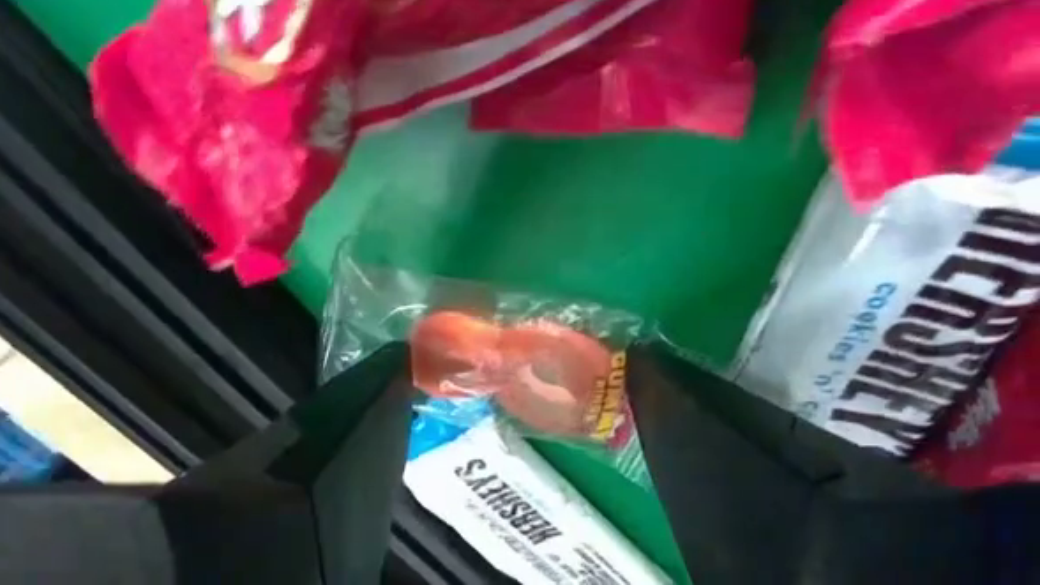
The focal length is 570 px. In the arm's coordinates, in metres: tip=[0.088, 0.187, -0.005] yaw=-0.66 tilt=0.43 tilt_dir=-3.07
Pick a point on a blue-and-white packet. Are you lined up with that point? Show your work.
Blue-and-white packet: at (502, 513)
Going straight down, the gripper lands at: (531, 372)
Offset right in the image ≈ -0.005 m
Offset up in the image ≈ -0.048 m
Image right, in the arm's axes = (cos(yaw), sin(yaw)) = (cos(-0.66), sin(-0.66)) = (0.790, -0.613)
Image up, in the arm's axes = (-sin(yaw), cos(yaw)) = (0.613, 0.790)
Move = offset right · image right + offset up · image up = -0.005 · (0.790, -0.613) + (-0.048) · (0.613, 0.790) = (-0.033, -0.035) m
Target = tip + move = (0.088, 0.187) + (-0.033, -0.035) = (0.055, 0.152) m
Length of the move = √((-0.033)² + (-0.035)²) = 0.048 m
Lined up (within 0.02 m)? 0.048 ≥ 0.02, so no
